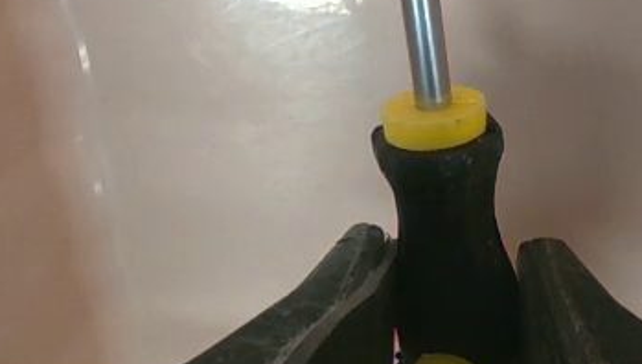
Query: depth from camera for the screwdriver located at (447, 243)
(Unit: cm)
Result: Its depth is about 12 centimetres.
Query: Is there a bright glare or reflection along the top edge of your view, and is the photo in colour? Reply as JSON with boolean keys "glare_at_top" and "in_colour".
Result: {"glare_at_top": true, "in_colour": true}
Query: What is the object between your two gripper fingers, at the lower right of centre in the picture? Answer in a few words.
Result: A black and yellow screwdriver
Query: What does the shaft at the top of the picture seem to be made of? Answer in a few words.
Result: Shiny metal, probably steel
Query: Measure how far the screwdriver located at (447, 243) and the spot at pixel (256, 142) are from each other. (Unit: cm)
Result: Just about 6 centimetres.
Query: Tell me the distance from the viewpoint to the spot at pixel (561, 91). (Unit: cm)
Result: That's 16 centimetres.
Query: distance between the spot at pixel (561, 91) and the spot at pixel (611, 256), in cm?
Result: Roughly 4 centimetres.
